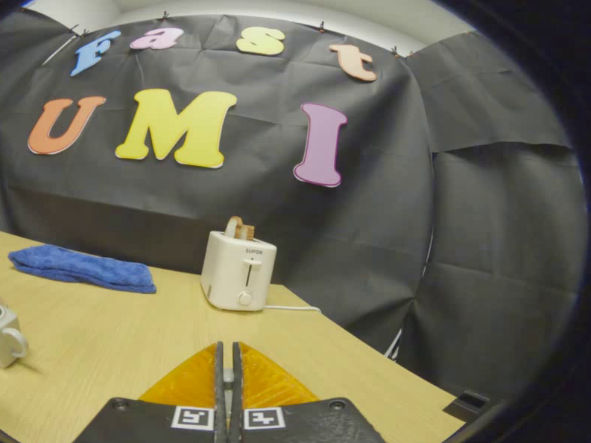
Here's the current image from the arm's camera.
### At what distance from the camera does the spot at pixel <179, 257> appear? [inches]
Approx. 26.0in.

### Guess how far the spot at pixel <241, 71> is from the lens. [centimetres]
Approx. 71.7cm.

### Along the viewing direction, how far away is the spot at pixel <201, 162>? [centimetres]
Approx. 66.9cm.

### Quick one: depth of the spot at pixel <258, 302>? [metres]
Approx. 0.482m.

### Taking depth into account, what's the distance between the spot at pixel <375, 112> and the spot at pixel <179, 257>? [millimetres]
Approx. 880mm.

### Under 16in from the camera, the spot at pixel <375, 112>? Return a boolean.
False

